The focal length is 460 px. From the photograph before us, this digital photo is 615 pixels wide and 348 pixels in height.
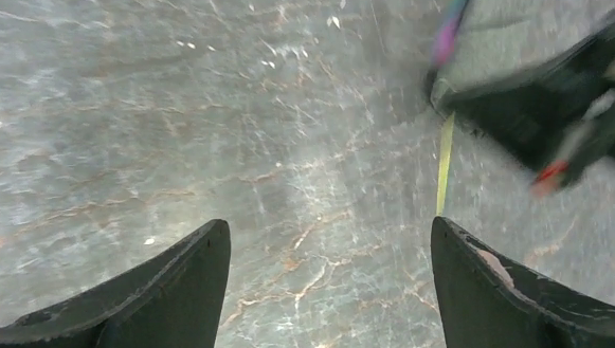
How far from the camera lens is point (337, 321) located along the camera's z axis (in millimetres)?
378

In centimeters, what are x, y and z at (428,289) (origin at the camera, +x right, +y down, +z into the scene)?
(11.7, 11.1, 43.5)

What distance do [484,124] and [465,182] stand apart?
183mm

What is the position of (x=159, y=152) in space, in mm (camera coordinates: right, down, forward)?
(-96, -14, 302)

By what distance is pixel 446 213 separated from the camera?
1.465ft

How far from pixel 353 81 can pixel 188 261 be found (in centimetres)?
29.9

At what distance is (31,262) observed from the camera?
26.6 centimetres

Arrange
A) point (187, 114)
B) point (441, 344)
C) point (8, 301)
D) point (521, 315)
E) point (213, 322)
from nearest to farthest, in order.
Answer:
point (521, 315), point (213, 322), point (8, 301), point (187, 114), point (441, 344)

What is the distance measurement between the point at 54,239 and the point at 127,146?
0.222ft

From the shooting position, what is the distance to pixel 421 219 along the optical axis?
0.43 m

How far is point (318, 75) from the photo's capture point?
365mm

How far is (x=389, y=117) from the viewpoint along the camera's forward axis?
0.41 m

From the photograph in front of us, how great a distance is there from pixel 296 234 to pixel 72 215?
155mm

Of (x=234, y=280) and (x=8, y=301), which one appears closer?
(x=8, y=301)

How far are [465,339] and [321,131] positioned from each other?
0.27 metres

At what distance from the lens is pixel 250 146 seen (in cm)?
33.5

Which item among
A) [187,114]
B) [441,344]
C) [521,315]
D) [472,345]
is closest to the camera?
[521,315]

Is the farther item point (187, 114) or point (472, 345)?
point (187, 114)

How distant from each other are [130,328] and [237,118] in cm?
26.1

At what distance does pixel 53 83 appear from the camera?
27.0 centimetres

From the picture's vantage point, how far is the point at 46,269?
270 mm

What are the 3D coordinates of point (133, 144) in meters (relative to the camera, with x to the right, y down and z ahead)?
(-0.109, -0.019, 0.294)

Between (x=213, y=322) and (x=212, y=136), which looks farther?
(x=212, y=136)
